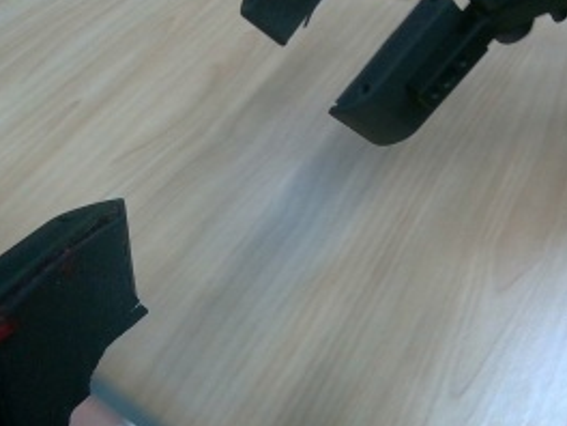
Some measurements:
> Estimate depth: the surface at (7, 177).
About 28.8cm
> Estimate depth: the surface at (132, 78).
About 32.5cm
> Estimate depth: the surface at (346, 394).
About 21.0cm
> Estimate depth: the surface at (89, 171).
About 28.6cm
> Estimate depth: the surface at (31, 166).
About 29.1cm
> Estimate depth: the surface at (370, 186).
About 26.6cm
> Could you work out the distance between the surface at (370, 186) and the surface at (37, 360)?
About 22.1cm
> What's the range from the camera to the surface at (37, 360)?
About 6.5cm
